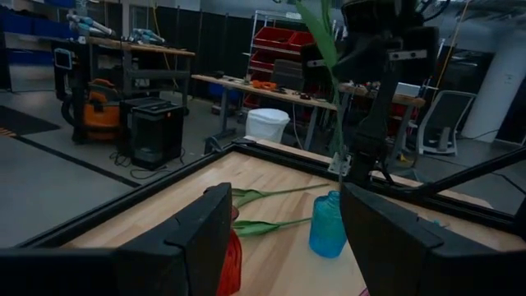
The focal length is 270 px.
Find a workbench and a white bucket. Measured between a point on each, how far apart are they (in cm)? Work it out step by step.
Workbench: pixel (284, 97), depth ≈ 276.2 cm
White bucket: pixel (265, 124), depth ≈ 236.9 cm
Gap across the image ≈ 37.9 cm
Depth gap = 276.2 - 236.9 = 39.3 cm
Distance = √(gap across the image² + depth gap²) = √(37.9² + 39.3²) = 54.6 cm
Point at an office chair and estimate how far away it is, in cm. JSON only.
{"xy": [440, 123], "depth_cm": 261.4}
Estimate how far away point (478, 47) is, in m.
4.345
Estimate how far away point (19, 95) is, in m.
3.631
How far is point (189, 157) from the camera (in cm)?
264.3
